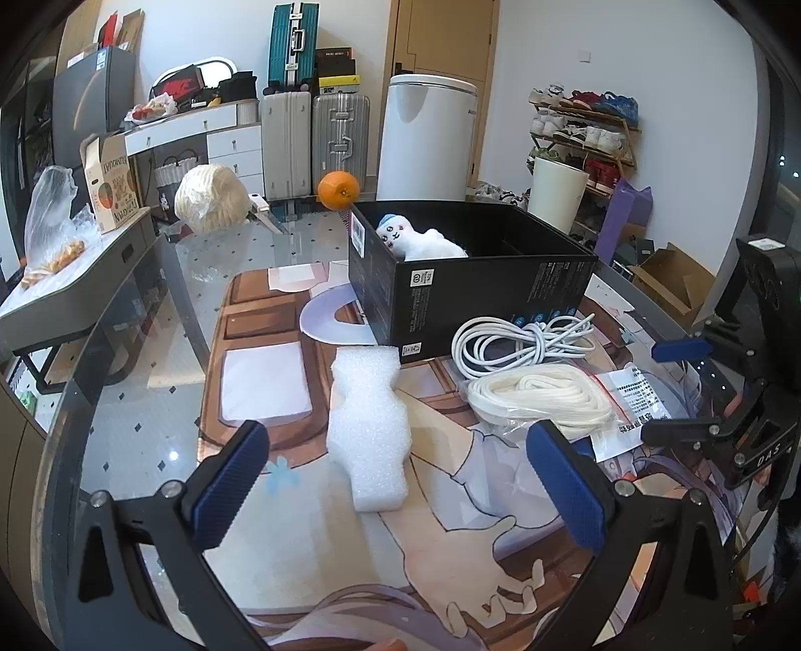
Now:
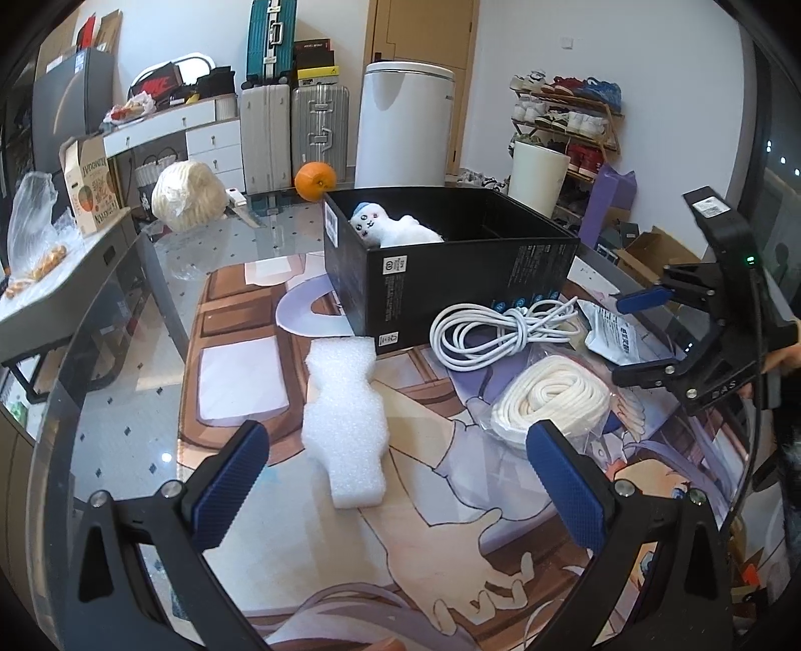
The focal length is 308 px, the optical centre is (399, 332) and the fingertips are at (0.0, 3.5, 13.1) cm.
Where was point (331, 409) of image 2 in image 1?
[356, 415]
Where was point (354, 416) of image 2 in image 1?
[378, 423]
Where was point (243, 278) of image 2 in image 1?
[266, 283]
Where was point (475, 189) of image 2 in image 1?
[496, 204]
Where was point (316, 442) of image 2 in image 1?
[340, 447]
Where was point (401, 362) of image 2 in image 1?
[423, 373]
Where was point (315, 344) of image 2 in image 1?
[340, 351]
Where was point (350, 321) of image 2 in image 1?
[373, 330]
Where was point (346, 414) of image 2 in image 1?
[370, 420]
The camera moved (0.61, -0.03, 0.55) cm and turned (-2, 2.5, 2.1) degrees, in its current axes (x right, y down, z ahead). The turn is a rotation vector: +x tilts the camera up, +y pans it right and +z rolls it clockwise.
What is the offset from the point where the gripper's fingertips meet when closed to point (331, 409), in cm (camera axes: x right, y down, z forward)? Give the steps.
Same point in image 1: (356, 415)
Lens distortion: small
Without the rotation = (356, 415) rotated by (2, -2.5, -2.1) degrees = (346, 406)
Shift in x = 346 − 331 = 15 px
Pixels from centre = 346 − 399 = -53 px
Depth = (focal length × move right − pixels from centre × move ahead) / shift = (308 × 0.61 − (-53) × 0.55) / 15 = (187.88 − (-29.15)) / 15 = 217.03 / 15 = 14.5 cm
Right of the camera = (x − centre x) × depth / focal length = (331 − 399) × 14.5 / 308 = -3.2 cm
Down from the camera = (y − centre y) × depth / focal length = (409 − 332) × 14.5 / 308 = 3.6 cm
From the fingertips = (right, down, depth) − fingertips = (-3.2, 3.6, 14.5) − (0.0, 3.5, 13.1) = (-3.2, 0.1, 1.4) cm
Would closing now pinch that exact spot? maybe
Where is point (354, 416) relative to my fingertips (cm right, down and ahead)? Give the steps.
Same point in image 1: (378, 423)
Lens distortion: too large to triangulate
Estimated depth ≈ 13.5 cm
Right of the camera = (x − centre x) × depth / focal length = (354 − 399) × 13.5 / 308 = -2.0 cm
Down from the camera = (y − centre y) × depth / focal length = (416 − 332) × 13.5 / 308 = 3.7 cm
From the fingertips = (right, down, depth) − fingertips = (-2.0, 3.7, 13.5) − (0.0, 3.5, 13.1) = (-2.0, 0.2, 0.4) cm
Would closing now pinch that exact spot? yes
